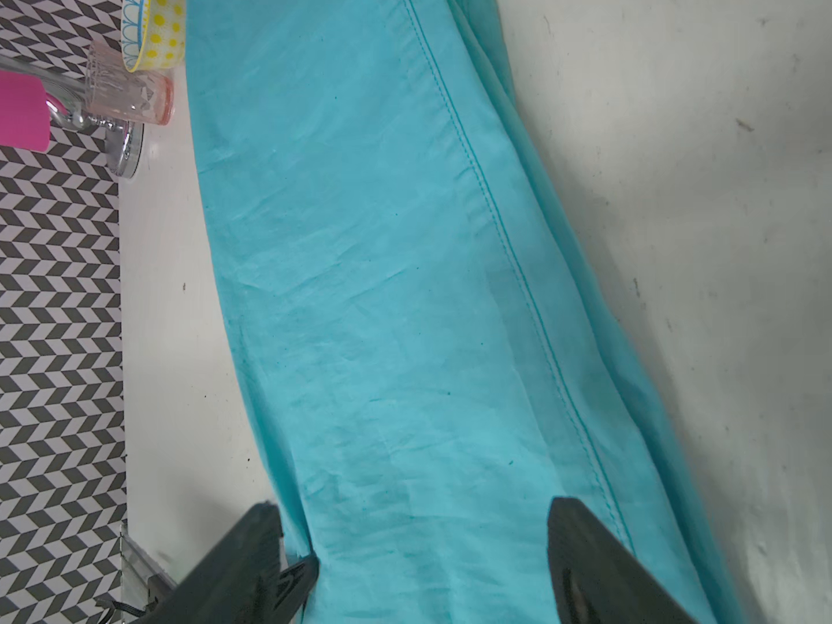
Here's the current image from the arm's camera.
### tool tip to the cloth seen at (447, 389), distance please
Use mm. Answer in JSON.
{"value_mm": 69}

